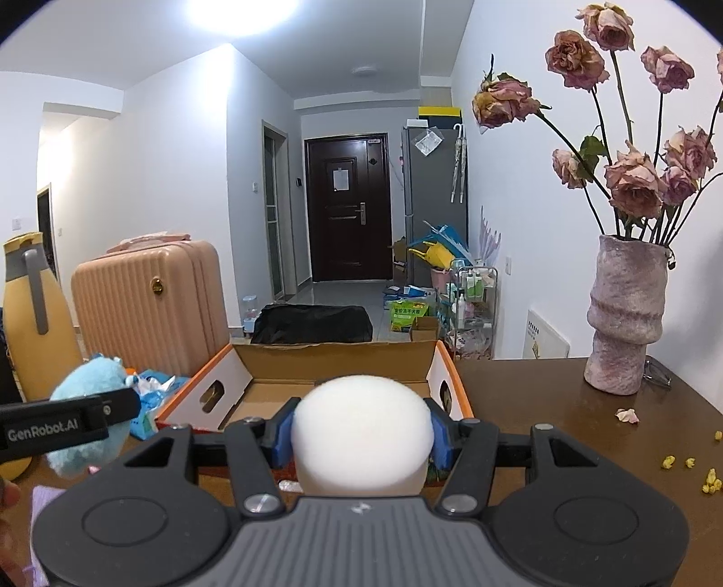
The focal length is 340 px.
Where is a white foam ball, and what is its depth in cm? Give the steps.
Location: (360, 434)
Edge pixels: (291, 436), (434, 436)
Span in the image = 434 - 291 = 143 px
Real span: about 4.8 cm
Distance from the camera = focal length * real span / span in the image = 340 * 4.8 / 143 = 11.4 cm
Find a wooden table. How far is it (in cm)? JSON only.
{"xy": [542, 393], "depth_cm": 45.4}
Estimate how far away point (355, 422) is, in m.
0.108
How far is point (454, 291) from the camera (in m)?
2.142
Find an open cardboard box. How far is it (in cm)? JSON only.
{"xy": [339, 357], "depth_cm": 50.9}
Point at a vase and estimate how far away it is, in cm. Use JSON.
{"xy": [626, 316], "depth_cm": 37.4}
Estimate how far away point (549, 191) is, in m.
1.098
